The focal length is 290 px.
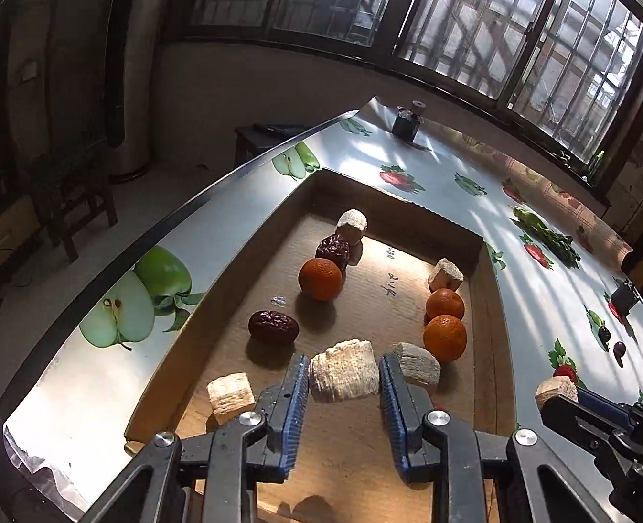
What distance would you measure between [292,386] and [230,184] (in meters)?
0.221

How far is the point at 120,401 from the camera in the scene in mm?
128

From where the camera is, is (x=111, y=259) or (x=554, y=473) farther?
(x=111, y=259)

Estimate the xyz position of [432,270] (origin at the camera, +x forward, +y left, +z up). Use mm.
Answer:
(282, -112, -8)

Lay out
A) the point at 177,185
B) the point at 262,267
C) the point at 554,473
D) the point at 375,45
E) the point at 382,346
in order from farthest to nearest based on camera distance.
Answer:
the point at 177,185
the point at 375,45
the point at 262,267
the point at 382,346
the point at 554,473

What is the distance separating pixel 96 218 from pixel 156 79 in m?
0.914

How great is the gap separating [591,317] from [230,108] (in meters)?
1.698

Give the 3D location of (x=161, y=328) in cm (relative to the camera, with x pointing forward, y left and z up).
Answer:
(17.1, 10.7, -4.2)

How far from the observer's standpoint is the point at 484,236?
37.5cm

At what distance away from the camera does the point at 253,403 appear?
0.136 meters

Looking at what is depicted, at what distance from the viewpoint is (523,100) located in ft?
3.269

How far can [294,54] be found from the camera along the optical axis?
1.141 m

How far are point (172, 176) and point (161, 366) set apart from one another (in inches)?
70.98

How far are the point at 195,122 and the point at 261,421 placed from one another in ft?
6.008

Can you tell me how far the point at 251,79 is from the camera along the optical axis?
1269mm

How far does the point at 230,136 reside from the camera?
4.925 feet

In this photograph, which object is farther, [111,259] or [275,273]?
[111,259]

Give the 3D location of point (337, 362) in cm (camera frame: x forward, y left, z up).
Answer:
(10.5, -0.6, -3.7)

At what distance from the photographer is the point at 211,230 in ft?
0.756

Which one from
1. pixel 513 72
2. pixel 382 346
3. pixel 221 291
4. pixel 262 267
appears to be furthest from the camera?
pixel 513 72

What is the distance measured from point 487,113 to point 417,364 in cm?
132.7

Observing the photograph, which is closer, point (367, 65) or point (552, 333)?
point (552, 333)

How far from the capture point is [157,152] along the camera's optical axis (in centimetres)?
170.7
